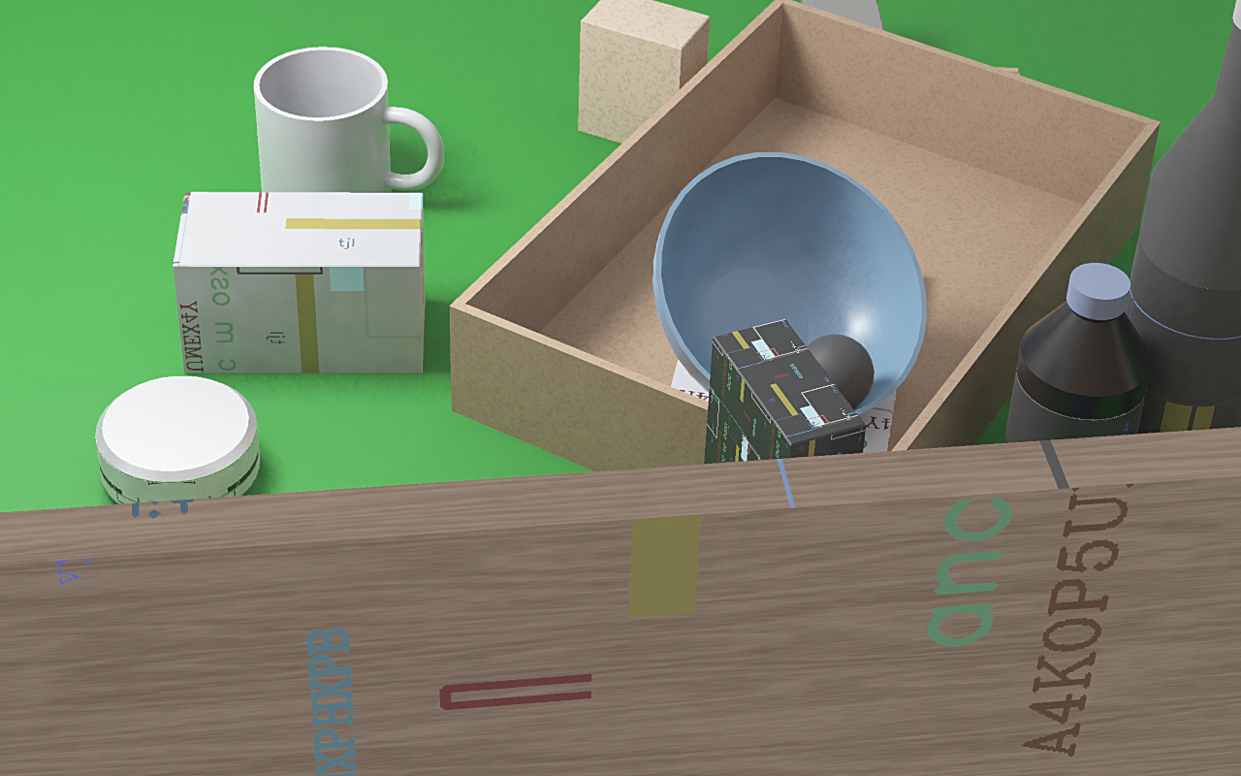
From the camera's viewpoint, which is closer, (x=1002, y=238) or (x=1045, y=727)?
(x=1045, y=727)

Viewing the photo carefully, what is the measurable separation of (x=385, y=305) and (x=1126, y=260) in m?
0.460

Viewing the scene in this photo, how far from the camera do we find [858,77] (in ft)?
5.274

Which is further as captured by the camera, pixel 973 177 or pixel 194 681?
pixel 973 177

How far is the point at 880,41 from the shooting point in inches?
62.31

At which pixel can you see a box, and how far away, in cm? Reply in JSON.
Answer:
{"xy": [635, 62], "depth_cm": 156.8}

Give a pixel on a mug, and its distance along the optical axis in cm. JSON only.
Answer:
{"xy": [334, 141], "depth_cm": 148.7}

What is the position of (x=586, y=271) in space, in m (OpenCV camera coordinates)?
(-0.020, -0.069, 1.486)

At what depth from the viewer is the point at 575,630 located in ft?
2.299

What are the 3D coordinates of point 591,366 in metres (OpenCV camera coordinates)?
(-0.015, -0.012, 1.327)

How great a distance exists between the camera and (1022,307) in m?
1.383

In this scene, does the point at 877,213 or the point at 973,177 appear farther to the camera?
the point at 973,177

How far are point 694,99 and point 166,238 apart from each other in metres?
0.331

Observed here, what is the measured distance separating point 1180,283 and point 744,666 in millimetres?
621

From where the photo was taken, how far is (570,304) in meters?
1.479

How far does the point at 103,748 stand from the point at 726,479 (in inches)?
7.50

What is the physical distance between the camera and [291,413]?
1.402m

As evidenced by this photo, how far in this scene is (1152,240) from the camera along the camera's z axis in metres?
1.278

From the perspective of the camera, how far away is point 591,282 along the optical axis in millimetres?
1496
